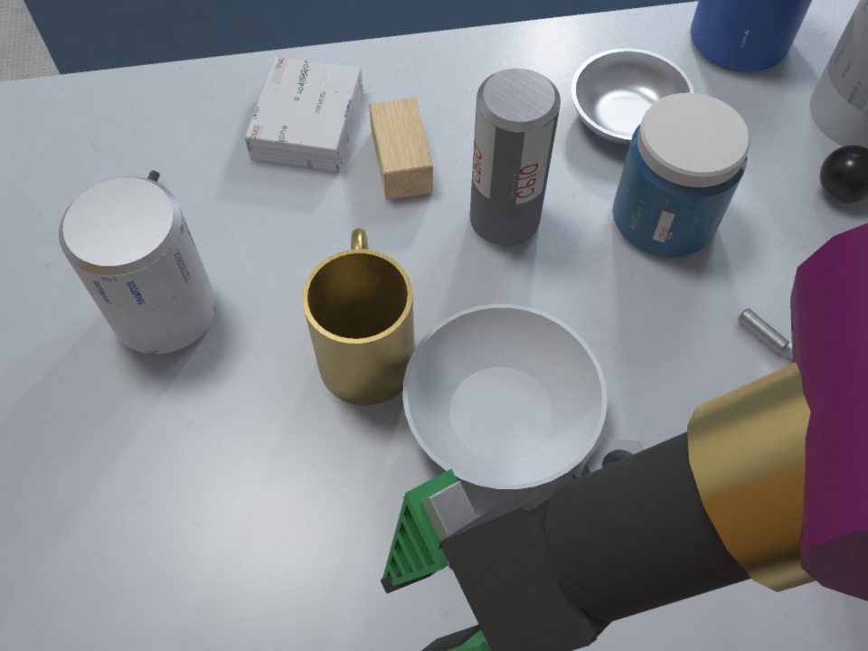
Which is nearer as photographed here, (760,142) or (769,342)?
(769,342)

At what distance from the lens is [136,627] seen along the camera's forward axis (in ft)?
1.771

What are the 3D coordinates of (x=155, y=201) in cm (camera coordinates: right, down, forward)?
(-17.1, -7.7, 55.7)

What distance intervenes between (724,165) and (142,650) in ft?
1.539

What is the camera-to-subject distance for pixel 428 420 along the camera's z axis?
1.924ft

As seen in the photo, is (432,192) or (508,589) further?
(432,192)

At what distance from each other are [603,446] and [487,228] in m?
0.181

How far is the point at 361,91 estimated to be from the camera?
0.741 meters

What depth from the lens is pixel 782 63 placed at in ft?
2.508

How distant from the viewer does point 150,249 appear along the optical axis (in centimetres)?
54.0

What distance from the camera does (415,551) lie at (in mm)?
388

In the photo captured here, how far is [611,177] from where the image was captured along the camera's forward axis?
0.705m

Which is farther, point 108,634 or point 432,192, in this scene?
point 432,192

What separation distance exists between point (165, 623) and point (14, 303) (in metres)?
0.263

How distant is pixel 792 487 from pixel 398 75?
0.568m

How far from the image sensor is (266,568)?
1.827 feet

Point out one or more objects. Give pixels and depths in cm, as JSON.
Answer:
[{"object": "ball", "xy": [845, 174], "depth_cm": 66.2}, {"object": "can", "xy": [139, 263], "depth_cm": 53.7}]

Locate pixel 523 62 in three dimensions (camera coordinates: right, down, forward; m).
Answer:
(0.076, -0.222, 0.765)
